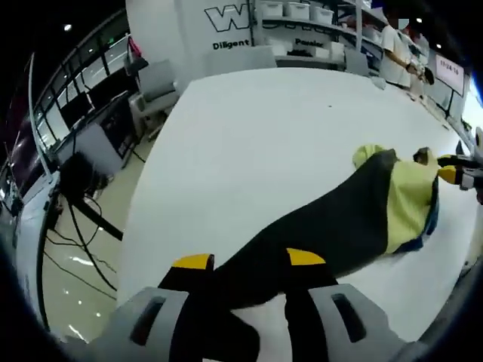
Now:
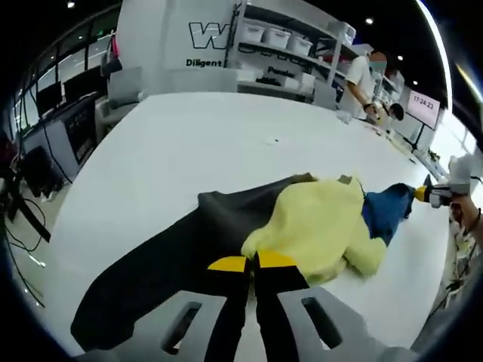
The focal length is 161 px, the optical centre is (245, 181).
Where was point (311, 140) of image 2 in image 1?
[357, 106]
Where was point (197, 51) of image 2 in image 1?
[221, 34]
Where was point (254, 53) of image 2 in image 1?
[278, 27]
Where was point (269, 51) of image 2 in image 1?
[292, 24]
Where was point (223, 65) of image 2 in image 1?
[250, 44]
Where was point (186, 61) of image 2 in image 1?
[213, 45]
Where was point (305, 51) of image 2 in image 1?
[328, 20]
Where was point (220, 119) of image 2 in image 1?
[275, 92]
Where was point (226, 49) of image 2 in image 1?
[249, 28]
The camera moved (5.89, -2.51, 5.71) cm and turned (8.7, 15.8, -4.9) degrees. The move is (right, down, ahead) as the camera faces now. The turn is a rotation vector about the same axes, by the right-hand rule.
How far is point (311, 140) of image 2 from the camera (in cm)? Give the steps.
Same point in image 1: (357, 106)
Lens distortion: too large to triangulate
Depth by eye ≈ 44.5 cm
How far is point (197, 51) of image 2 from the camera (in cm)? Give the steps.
Same point in image 1: (221, 34)
Lens distortion: too large to triangulate
Depth by eye ≈ 167.7 cm
